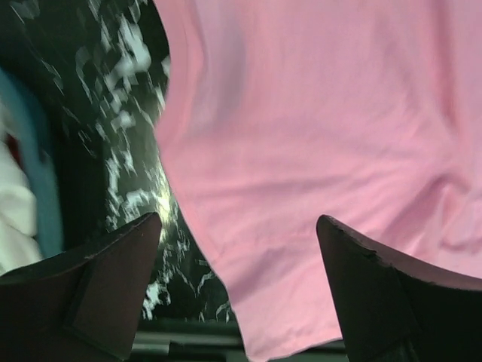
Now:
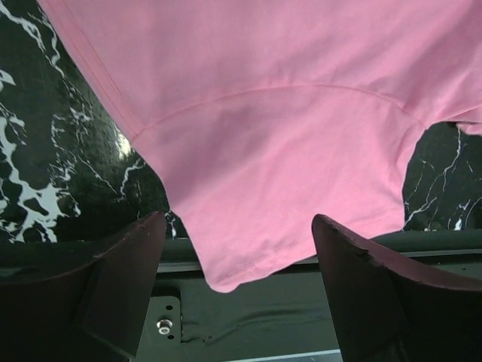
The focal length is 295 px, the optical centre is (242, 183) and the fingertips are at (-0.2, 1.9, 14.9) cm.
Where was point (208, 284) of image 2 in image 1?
[247, 356]
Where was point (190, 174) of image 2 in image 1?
[243, 284]
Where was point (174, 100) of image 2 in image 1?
[240, 242]
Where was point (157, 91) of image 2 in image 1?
[230, 237]
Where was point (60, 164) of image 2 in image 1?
[164, 271]
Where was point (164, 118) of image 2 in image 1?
[231, 252]
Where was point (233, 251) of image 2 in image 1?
[266, 334]
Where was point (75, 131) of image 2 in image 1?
[178, 255]
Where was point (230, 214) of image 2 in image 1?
[267, 309]
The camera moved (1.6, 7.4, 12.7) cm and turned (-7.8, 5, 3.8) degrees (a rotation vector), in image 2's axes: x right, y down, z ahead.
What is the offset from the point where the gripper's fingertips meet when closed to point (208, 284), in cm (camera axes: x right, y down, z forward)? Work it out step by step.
Match in image 1: (247, 356)
Lens distortion: small
With the camera's turn undone = (247, 356) rotated by (7.8, -5, -3.8) degrees = (231, 306)
Parallax in x = 231 - 208 = 23 px
Pixels from centre = 231 - 242 = -11 px
Depth = (focal length * move right - pixels from centre * move ahead) / parallax = (295 * 1.6 - (-11) * 12.7) / 23 = (472 - (-139.7)) / 23 = 611.7 / 23 = 26.6 cm
Right of the camera = (x - centre x) * depth / focal length = (208 - 242) * 26.6 / 295 = -3.1 cm
Down from the camera = (y - centre y) * depth / focal length = (284 - 183) * 26.6 / 295 = 9.1 cm
Offset = (right, down, depth) - fingertips = (-3.1, 9.1, 26.6) - (-0.2, 1.9, 14.9) = (-2.9, 7.2, 11.7) cm
Between the fingers? no
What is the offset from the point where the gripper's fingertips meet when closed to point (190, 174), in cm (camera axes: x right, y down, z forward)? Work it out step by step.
Match in image 1: (243, 284)
Lens distortion: small
With the camera's turn undone = (243, 284) rotated by (7.8, -5, -3.8) degrees = (223, 242)
Parallax in y = 242 - 174 = 68 px
Pixels from centre = 242 - 183 = 59 px
Depth = (focal length * move down - pixels from centre * move ahead) / parallax = (295 * 7.4 - 59 * 12.7) / 68 = (2183 - 749.3) / 68 = 1433.7 / 68 = 21.1 cm
Right of the camera = (x - centre x) * depth / focal length = (190 - 242) * 21.1 / 295 = -3.7 cm
Down from the camera = (y - centre y) * depth / focal length = (174 - 183) * 21.1 / 295 = -0.6 cm
Offset = (right, down, depth) - fingertips = (-3.7, -0.6, 21.1) - (-0.2, 1.9, 14.9) = (-3.5, -2.5, 6.2) cm
Between the fingers? no
